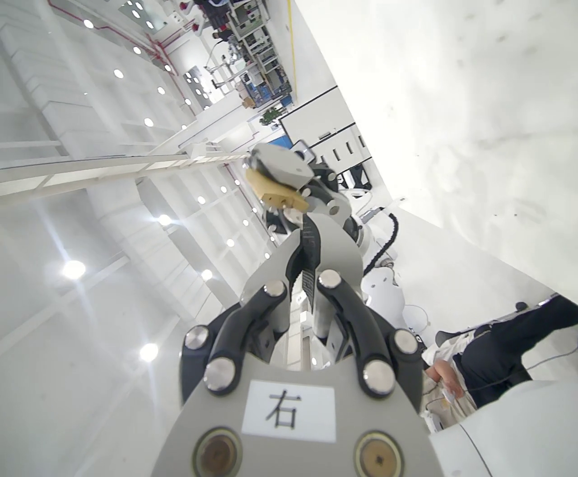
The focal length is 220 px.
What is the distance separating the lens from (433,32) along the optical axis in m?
0.193

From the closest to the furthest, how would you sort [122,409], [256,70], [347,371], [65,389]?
[347,371] < [65,389] < [122,409] < [256,70]

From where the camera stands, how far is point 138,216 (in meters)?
4.028

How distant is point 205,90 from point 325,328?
7.593 m

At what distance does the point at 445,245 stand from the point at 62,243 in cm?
485.8

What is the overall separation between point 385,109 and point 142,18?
775.2 cm

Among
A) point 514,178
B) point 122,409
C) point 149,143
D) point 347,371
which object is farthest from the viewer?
point 149,143

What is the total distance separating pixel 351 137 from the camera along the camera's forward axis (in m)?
2.029

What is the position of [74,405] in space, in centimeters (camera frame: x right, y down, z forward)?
(-277.6, 223.5, 244.7)

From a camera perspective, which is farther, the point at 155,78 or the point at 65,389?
the point at 155,78

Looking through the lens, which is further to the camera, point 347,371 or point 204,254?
point 204,254

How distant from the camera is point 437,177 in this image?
33.9cm

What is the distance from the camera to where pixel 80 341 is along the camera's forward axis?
9.097 feet

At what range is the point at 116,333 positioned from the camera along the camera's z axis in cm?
319.1

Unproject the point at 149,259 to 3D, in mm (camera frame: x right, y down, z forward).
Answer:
(-2618, 536, 3956)

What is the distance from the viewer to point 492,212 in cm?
25.8

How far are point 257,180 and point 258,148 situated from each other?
0.032 metres

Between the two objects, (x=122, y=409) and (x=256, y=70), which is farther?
(x=256, y=70)

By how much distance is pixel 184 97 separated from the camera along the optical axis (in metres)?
6.099

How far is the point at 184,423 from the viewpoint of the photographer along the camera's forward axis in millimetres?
52

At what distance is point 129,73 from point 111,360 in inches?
232.83

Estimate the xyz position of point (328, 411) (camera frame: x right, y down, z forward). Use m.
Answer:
(0.010, 0.046, 0.054)

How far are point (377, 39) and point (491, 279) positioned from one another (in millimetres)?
1867
